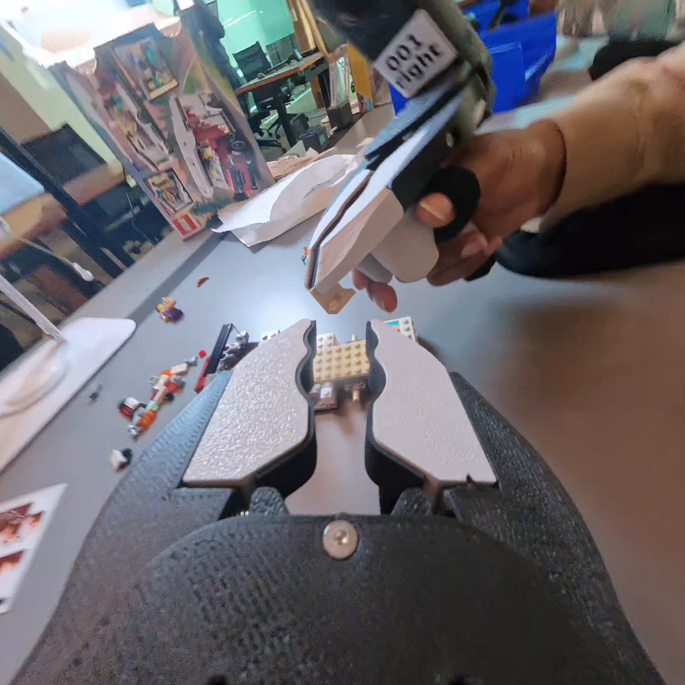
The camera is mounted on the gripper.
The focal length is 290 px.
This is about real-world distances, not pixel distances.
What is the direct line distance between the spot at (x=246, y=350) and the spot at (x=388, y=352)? ~17.2 centimeters
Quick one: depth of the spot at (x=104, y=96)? ~41.5 centimeters
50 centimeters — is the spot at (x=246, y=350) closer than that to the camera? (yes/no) Yes
